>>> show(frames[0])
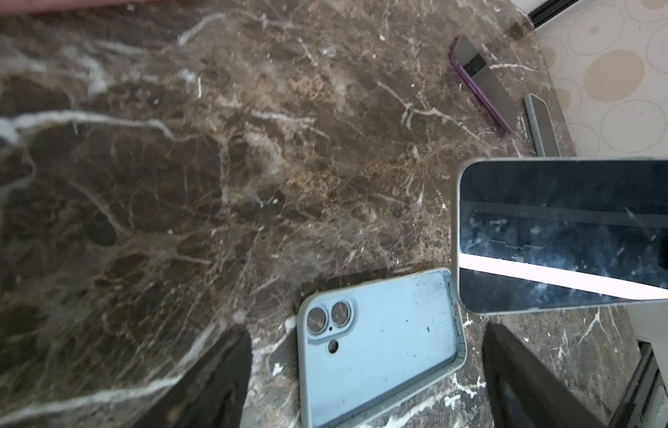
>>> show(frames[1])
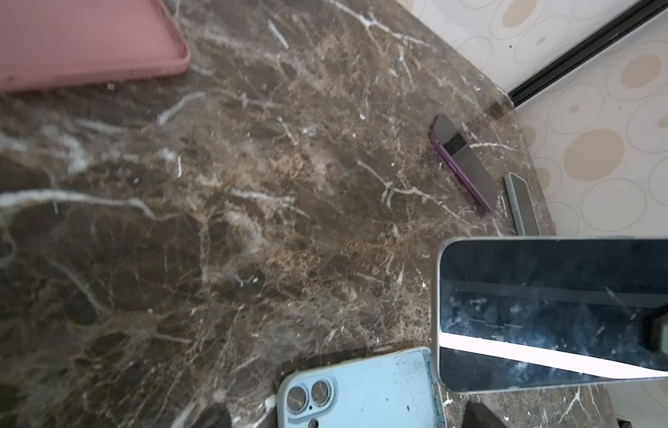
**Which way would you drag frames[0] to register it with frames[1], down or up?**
Down

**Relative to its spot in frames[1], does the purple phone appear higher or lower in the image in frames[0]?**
Higher

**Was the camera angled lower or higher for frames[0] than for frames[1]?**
Lower

